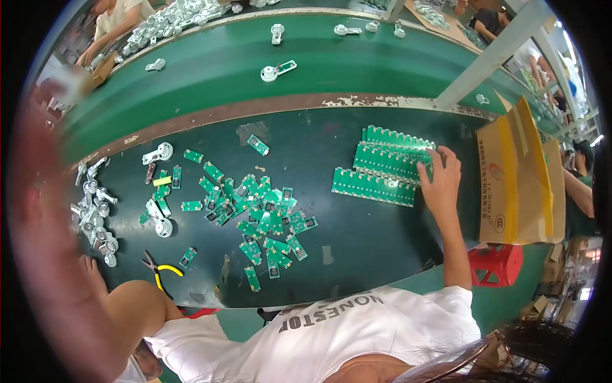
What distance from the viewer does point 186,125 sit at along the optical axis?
379mm

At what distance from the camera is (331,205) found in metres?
0.375

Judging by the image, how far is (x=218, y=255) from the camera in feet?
1.126

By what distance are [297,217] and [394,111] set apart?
0.337m

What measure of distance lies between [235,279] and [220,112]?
1.161ft

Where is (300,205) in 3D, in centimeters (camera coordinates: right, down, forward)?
(-1.4, 3.2, 37.1)

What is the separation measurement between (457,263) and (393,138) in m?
0.303

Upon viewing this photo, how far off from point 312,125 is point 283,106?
7.7cm

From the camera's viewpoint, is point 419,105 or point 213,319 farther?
point 419,105

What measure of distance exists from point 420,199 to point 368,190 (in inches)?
5.15

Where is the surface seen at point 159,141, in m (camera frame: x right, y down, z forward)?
(-0.363, -0.114, 0.370)

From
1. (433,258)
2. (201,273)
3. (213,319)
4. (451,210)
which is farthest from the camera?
(433,258)

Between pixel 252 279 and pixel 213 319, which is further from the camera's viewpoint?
pixel 252 279

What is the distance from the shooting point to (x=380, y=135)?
15.45 inches

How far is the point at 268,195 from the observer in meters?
0.364

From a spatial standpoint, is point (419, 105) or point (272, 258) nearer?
point (272, 258)

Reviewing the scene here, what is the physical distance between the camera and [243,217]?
0.356 metres

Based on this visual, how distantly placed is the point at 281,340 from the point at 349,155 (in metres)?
0.360

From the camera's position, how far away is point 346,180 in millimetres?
380

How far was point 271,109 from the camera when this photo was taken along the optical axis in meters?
0.398

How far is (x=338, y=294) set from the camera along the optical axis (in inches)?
13.57

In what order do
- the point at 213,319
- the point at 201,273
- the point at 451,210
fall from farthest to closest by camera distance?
the point at 201,273
the point at 451,210
the point at 213,319

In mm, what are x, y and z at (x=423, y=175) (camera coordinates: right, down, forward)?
(227, -24, 339)
